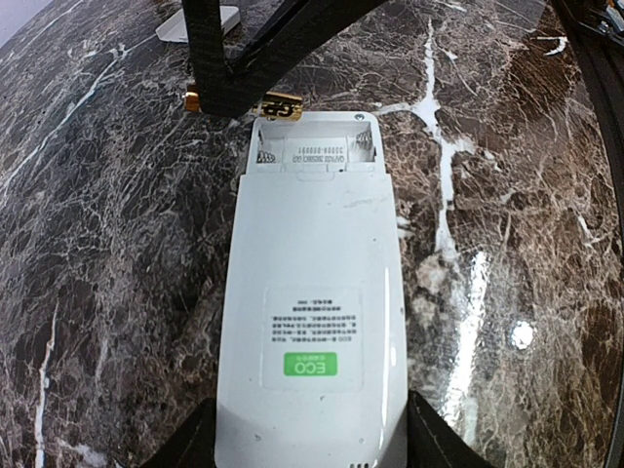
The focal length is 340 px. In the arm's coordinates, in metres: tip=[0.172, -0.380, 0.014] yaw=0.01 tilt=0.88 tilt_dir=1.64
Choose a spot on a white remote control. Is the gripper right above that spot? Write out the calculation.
White remote control: pixel (310, 322)
Spot straight below the gripper: (311, 412)
Gap right in the image ≈ 0.001 m
Gap up in the image ≈ 0.027 m
Image right, in the arm's axes = (cos(yaw), sin(yaw)) = (cos(0.01), sin(0.01)) = (1.000, 0.010)
Image up, in the arm's axes = (-sin(yaw), cos(yaw)) = (-0.010, 1.000)
Move = gap right * image right + gap up * image up = 0.001 * (1.000, 0.010) + 0.027 * (-0.010, 1.000) = (0.001, 0.027) m
Goal = tip + move = (0.172, -0.380) + (0.001, 0.027) = (0.173, -0.353) m
Length of the move = sqrt(0.001^2 + 0.027^2) = 0.027 m
Lined up (within 0.02 m)? 0.027 >= 0.02, so no
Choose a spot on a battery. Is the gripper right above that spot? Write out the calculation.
Battery: pixel (278, 105)
Spot straight below the gripper: (311, 412)
Gap right in the image ≈ -0.009 m
Gap up in the image ≈ 0.102 m
Image right, in the arm's axes = (cos(yaw), sin(yaw)) = (cos(0.01), sin(0.01)) = (1.000, 0.010)
Image up, in the arm's axes = (-sin(yaw), cos(yaw)) = (-0.010, 1.000)
Move = gap right * image right + gap up * image up = -0.009 * (1.000, 0.010) + 0.102 * (-0.010, 1.000) = (-0.010, 0.102) m
Goal = tip + move = (0.172, -0.380) + (-0.010, 0.102) = (0.162, -0.278) m
Length of the move = sqrt((-0.010)^2 + 0.102^2) = 0.102 m
Lined up (within 0.02 m)? 0.102 >= 0.02, so no
